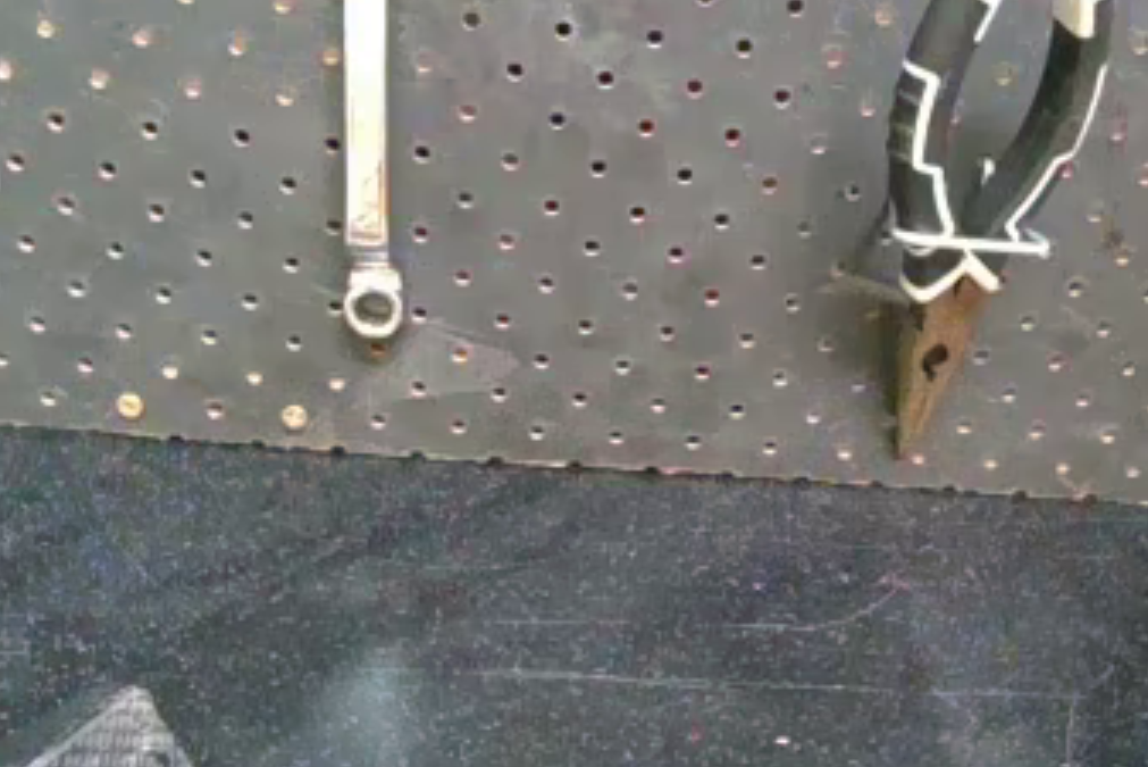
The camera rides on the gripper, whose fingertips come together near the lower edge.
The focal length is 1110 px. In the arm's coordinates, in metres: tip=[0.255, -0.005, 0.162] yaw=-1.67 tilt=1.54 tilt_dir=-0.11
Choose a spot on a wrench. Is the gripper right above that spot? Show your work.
Wrench: at (369, 35)
Spot straight below the gripper: below the image
Error right in the image ≈ -0.097 m
Error up in the image ≈ 0.236 m
Image right, in the arm's axes = (cos(yaw), sin(yaw)) = (cos(-1.67), sin(-1.67)) = (-0.099, -0.995)
Image up, in the arm's axes = (-sin(yaw), cos(yaw)) = (0.995, -0.099)
Move = error right * image right + error up * image up = -0.097 * (-0.099, -0.995) + 0.236 * (0.995, -0.099) = (0.244, 0.073) m
Goal = tip + move = (0.255, -0.005) + (0.244, 0.073) = (0.499, 0.068) m
Distance to move = sqrt(0.244^2 + 0.073^2) = 0.255 m
Lined up (within 0.02 m)? 0.255 >= 0.02, so no
